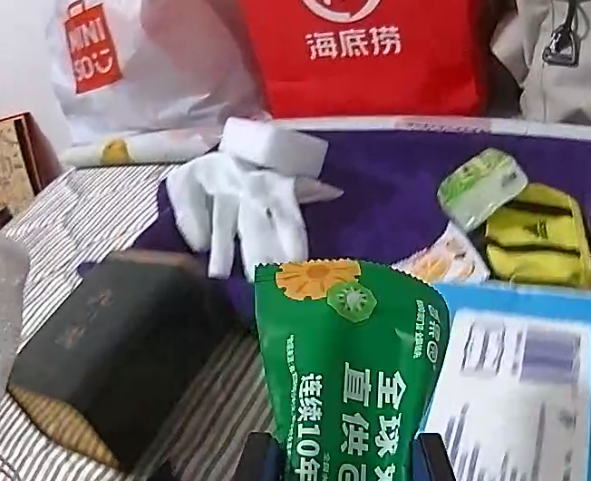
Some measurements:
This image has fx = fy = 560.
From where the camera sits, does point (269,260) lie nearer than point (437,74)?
Yes

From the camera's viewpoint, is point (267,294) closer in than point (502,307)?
Yes

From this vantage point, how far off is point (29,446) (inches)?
12.4

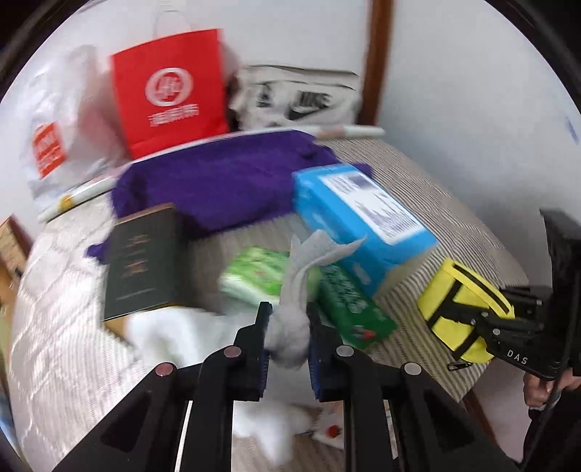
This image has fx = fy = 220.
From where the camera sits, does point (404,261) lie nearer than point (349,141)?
Yes

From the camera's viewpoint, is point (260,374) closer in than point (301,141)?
Yes

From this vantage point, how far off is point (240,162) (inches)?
14.8

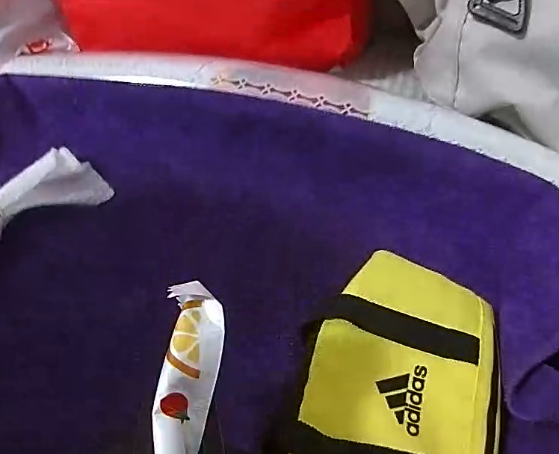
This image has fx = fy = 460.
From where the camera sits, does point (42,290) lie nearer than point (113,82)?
Yes

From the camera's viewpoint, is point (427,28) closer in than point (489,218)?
No

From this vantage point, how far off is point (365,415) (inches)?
5.2

